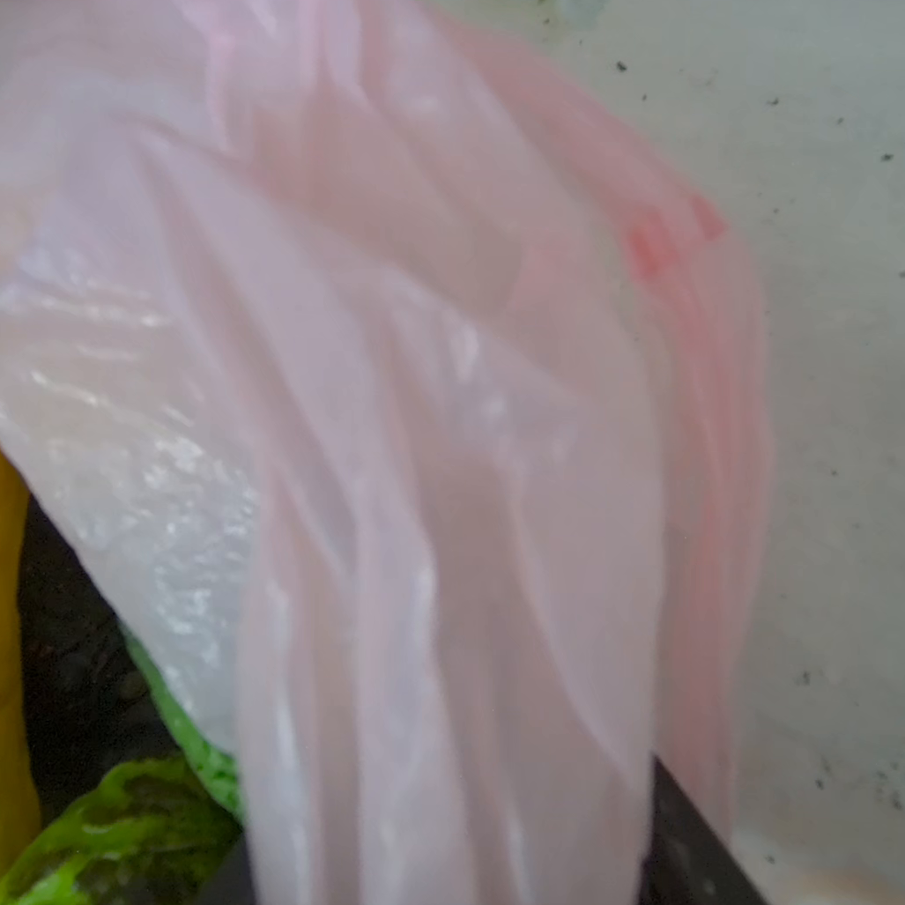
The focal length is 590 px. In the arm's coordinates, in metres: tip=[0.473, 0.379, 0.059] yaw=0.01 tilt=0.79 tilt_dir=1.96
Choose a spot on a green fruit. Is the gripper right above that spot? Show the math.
Green fruit: at (101, 885)
Where the gripper would land: (538, 733)
Error right in the picture ≈ -0.057 m
Error up in the picture ≈ -0.013 m
Picture right, in the arm's axes = (cos(yaw), sin(yaw)) = (cos(0.01), sin(0.01)) = (1.000, 0.010)
Picture up, in the arm's axes = (-sin(yaw), cos(yaw)) = (-0.010, 1.000)
Move = error right · picture right + error up · picture up = -0.057 · (1.000, 0.010) + (-0.013) · (-0.010, 1.000) = (-0.057, -0.014) m
New position = tip + move = (0.473, 0.379) + (-0.057, -0.014) = (0.416, 0.365) m
Length of the move = √((-0.057)² + (-0.014)²) = 0.059 m
Lined up (within 0.02 m)? 0.059 ≥ 0.02, so no
